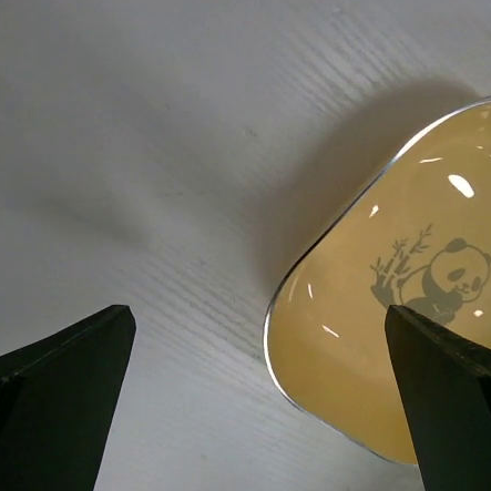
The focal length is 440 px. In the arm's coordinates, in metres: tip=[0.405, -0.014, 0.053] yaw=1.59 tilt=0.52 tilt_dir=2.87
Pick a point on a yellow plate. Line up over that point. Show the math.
Yellow plate: at (489, 229)
Where the gripper would land: (246, 272)
Offset right in the picture ≈ 0.107 m
Offset up in the picture ≈ 0.013 m
Picture right, in the arm's axes = (cos(yaw), sin(yaw)) = (cos(1.59), sin(1.59)) = (-0.019, 1.000)
Picture up, in the arm's axes = (-sin(yaw), cos(yaw)) = (-1.000, -0.019)
Move = offset right × picture right + offset up × picture up = 0.107 × (-0.019, 1.000) + 0.013 × (-1.000, -0.019) = (-0.015, 0.107) m
Target = tip + move = (0.405, -0.014) + (-0.015, 0.107) = (0.390, 0.093) m
Length of the move = √((-0.015)² + 0.107²) = 0.108 m
Lined up before the move (within 0.02 m)? 0.108 ≥ 0.02, so no
